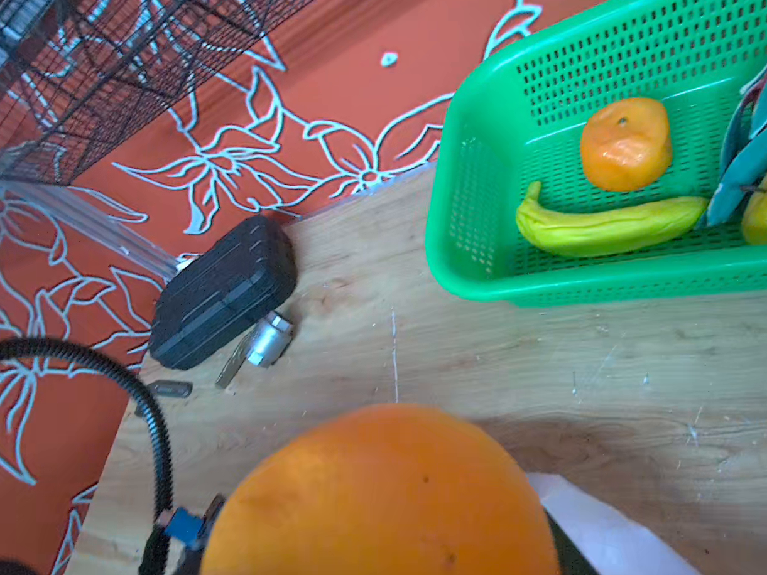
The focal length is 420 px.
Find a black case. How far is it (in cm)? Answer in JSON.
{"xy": [237, 283], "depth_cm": 57.5}
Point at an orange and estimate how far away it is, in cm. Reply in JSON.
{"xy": [379, 560], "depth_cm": 6.4}
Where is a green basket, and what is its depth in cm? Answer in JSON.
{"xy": [685, 37], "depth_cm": 36.7}
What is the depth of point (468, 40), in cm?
46.1
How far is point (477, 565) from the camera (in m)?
0.07
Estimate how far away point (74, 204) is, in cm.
74.4
